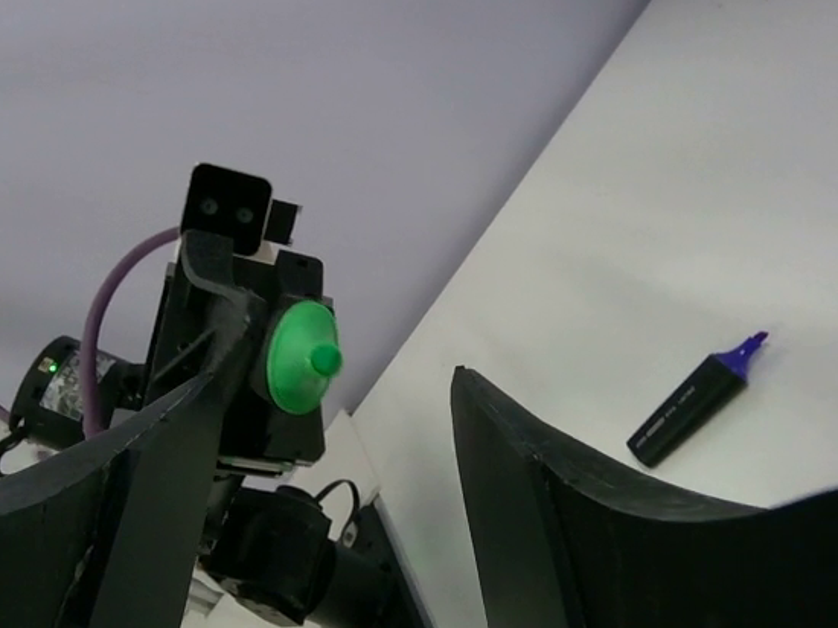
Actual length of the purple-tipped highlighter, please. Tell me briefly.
Around 0.099 m, longest side.
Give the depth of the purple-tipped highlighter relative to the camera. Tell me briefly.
0.332 m or so.
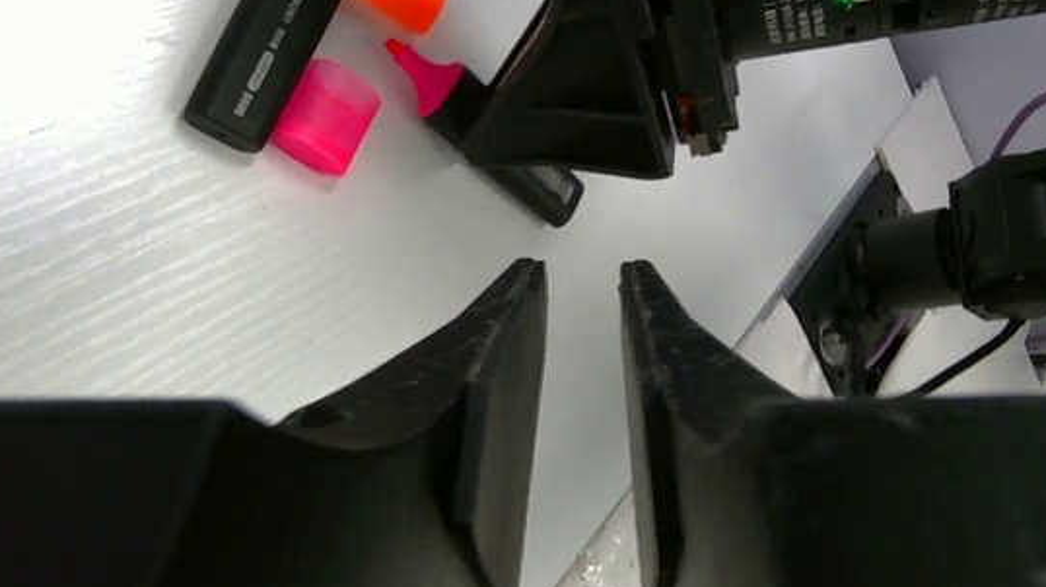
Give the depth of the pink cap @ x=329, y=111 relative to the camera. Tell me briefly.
0.241 m or so.
